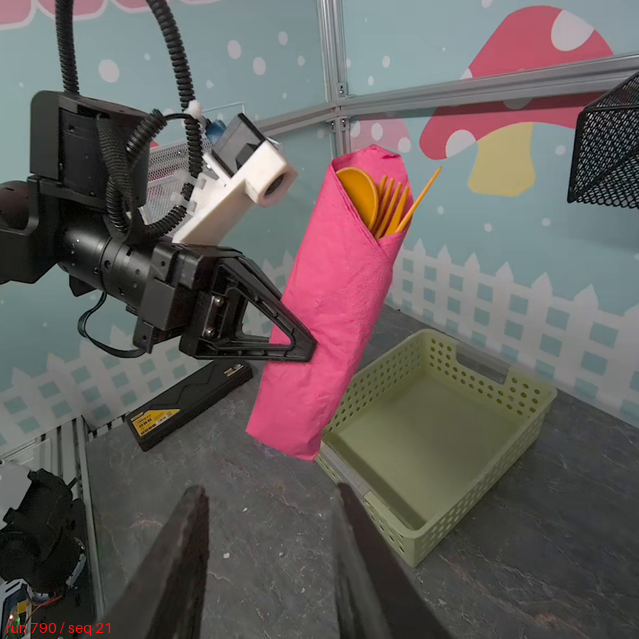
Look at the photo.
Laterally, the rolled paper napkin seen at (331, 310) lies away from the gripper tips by four centimetres to the right.
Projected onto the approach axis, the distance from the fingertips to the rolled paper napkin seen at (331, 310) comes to thirteen centimetres.
